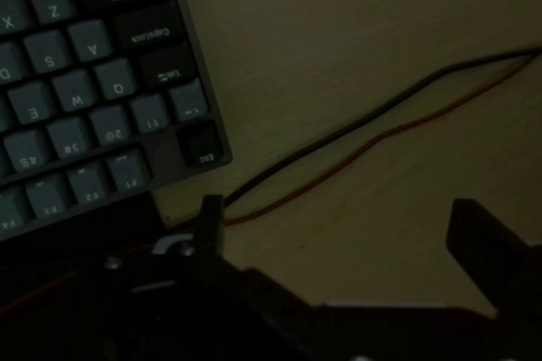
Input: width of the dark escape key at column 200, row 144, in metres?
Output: 0.019
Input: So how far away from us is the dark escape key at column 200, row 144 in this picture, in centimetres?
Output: 21.3
